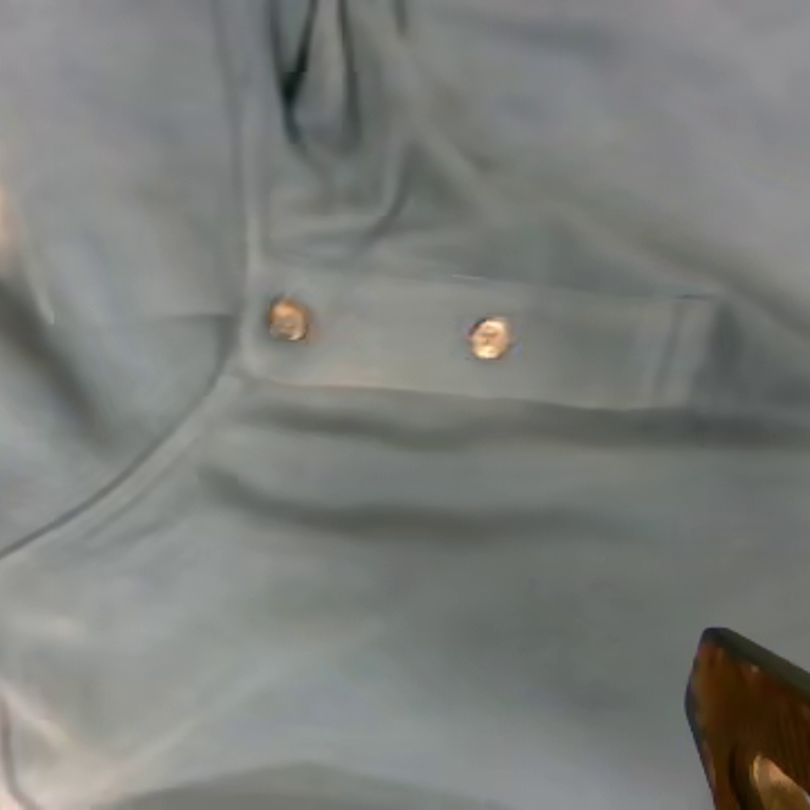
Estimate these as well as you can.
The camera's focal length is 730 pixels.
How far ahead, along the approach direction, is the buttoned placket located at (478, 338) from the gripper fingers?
The buttoned placket located at (478, 338) is 139mm ahead.
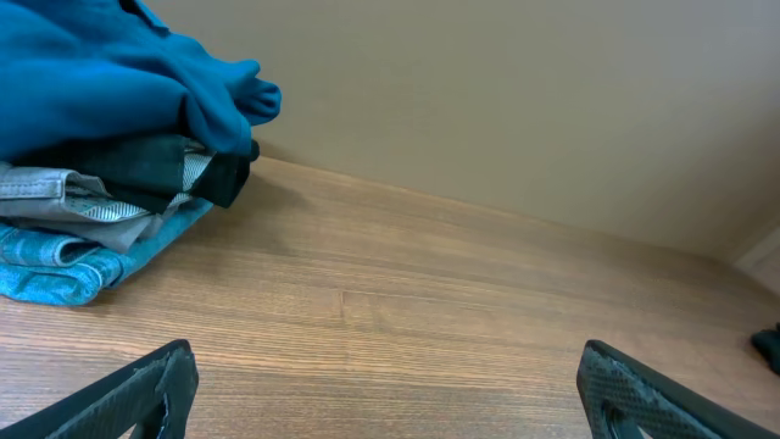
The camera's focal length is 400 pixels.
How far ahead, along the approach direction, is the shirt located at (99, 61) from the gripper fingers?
The shirt located at (99, 61) is 228mm ahead.
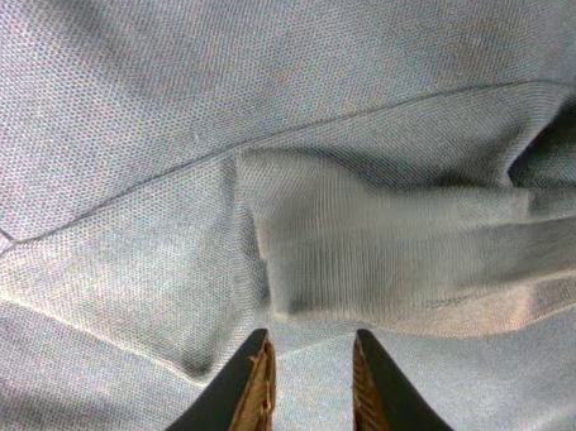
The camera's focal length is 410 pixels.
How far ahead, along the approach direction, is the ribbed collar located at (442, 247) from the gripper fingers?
The ribbed collar located at (442, 247) is 44mm ahead.
